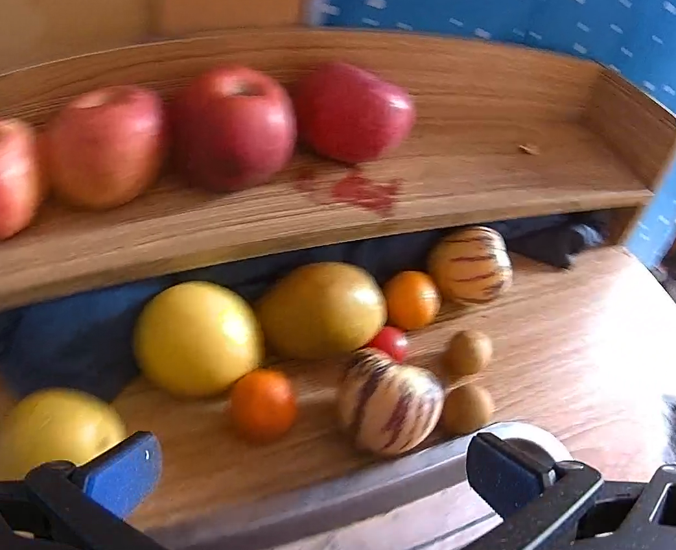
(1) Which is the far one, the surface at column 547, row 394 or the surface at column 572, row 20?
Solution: the surface at column 572, row 20
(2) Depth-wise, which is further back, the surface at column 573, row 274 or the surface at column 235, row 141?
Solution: the surface at column 573, row 274
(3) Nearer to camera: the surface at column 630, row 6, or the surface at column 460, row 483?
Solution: the surface at column 460, row 483
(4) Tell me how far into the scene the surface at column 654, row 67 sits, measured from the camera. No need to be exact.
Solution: approx. 36 cm
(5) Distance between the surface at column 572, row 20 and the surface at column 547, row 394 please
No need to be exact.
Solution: approx. 31 cm
